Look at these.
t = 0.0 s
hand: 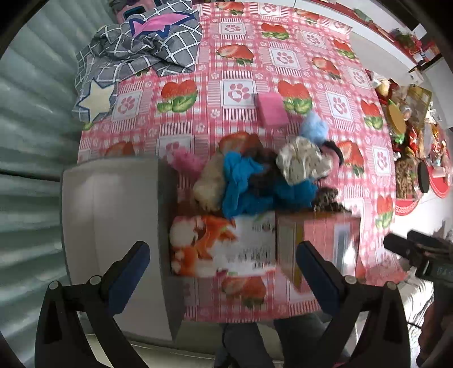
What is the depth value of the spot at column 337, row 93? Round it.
29 centimetres.
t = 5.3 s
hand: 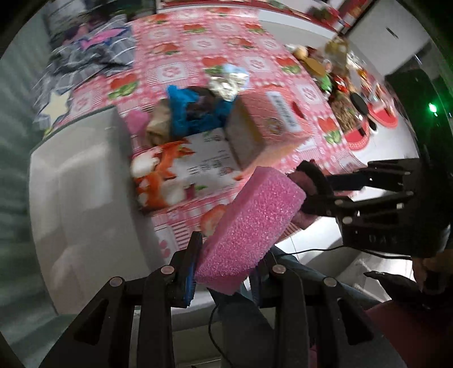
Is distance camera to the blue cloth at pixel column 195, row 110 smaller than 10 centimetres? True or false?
False.
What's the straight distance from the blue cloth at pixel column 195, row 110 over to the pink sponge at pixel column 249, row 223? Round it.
24 centimetres.
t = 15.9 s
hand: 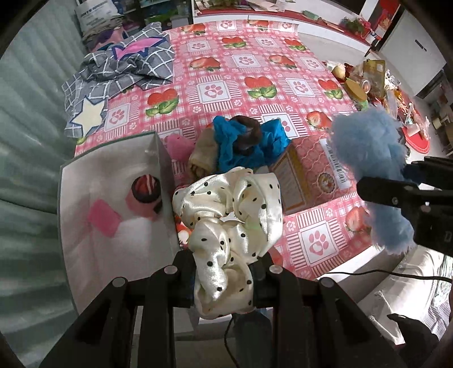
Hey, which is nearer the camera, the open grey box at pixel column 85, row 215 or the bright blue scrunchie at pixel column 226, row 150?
The bright blue scrunchie.
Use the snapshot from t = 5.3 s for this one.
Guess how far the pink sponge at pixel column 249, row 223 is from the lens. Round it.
9 centimetres.
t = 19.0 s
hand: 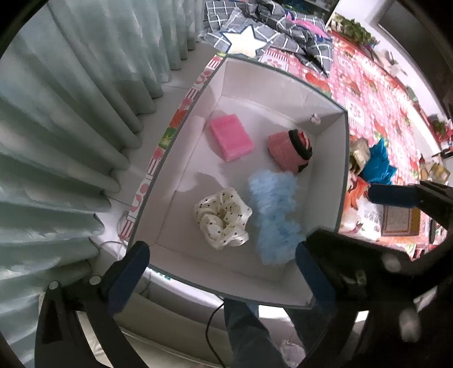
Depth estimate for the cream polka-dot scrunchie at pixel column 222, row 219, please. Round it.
23 centimetres.
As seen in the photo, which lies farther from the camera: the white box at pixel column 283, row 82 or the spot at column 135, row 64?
The spot at column 135, row 64.
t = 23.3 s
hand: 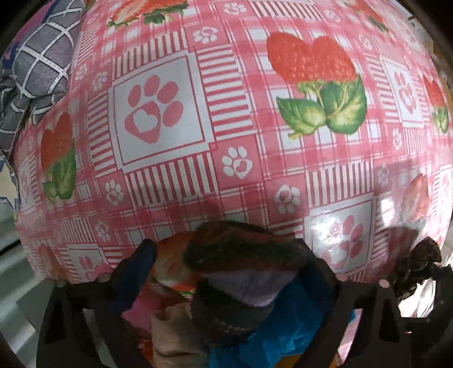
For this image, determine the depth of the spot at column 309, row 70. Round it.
8 centimetres.
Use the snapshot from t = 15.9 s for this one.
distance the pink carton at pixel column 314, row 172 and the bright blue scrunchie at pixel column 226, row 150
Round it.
12 centimetres.
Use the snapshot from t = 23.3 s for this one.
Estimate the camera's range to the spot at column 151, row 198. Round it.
10 centimetres.
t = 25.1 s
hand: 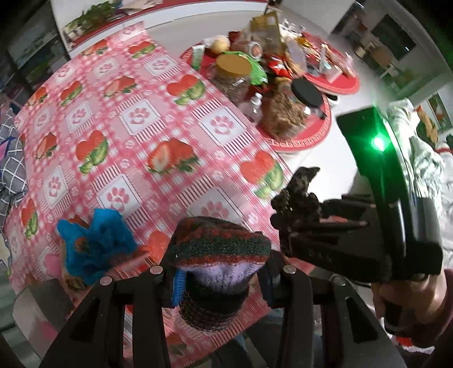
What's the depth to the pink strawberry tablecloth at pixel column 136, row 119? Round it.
30 centimetres.
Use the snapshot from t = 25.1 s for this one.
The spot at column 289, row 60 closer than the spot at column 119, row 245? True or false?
False.
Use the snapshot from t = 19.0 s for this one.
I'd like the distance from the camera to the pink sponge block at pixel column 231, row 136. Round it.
26 centimetres.
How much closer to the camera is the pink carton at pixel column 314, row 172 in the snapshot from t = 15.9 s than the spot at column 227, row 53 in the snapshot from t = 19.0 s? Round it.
15 centimetres.
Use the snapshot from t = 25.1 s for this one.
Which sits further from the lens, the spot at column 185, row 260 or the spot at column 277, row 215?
The spot at column 277, row 215.
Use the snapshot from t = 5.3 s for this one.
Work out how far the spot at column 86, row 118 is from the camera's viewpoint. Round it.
20 centimetres.
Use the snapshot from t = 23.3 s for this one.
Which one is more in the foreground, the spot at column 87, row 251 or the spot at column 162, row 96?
The spot at column 162, row 96.
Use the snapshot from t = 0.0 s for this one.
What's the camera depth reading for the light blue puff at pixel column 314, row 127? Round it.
25 centimetres.
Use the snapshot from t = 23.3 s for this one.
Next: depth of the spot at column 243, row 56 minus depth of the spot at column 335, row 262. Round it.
-2 centimetres.
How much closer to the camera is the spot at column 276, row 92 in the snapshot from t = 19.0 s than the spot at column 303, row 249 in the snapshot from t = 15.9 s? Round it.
5 centimetres.
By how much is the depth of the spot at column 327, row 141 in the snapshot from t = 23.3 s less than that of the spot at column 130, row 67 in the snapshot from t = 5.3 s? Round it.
24 centimetres.
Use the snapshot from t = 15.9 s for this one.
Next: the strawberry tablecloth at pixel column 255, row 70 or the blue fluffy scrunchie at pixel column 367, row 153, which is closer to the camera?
The blue fluffy scrunchie.
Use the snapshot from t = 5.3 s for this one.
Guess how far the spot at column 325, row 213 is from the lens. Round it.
13 centimetres.
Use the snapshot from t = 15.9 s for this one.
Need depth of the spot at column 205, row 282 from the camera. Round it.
7 centimetres.
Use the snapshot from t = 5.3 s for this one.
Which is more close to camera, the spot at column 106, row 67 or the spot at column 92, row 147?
The spot at column 92, row 147.
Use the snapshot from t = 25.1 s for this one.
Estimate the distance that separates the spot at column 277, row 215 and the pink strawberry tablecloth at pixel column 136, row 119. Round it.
32 centimetres.
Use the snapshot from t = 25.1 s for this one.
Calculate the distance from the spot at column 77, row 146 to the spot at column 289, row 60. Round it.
83 centimetres.
